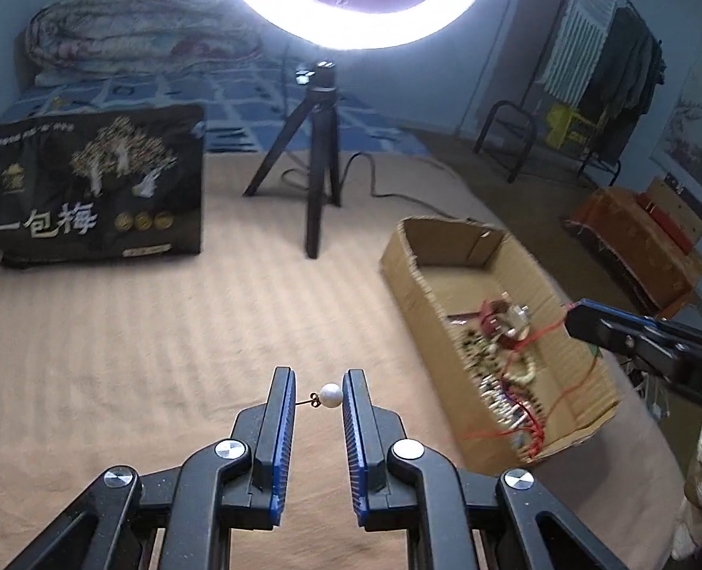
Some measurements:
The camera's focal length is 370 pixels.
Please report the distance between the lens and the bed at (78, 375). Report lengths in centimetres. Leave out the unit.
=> 21.7
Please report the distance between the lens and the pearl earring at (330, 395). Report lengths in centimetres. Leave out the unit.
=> 11.9
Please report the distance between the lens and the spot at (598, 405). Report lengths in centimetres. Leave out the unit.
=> 29.2
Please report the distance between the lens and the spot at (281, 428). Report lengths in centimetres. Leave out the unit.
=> 8.5
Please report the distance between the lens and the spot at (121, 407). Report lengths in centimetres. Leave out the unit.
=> 21.5
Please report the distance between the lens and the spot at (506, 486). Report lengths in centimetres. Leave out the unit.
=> 6.6
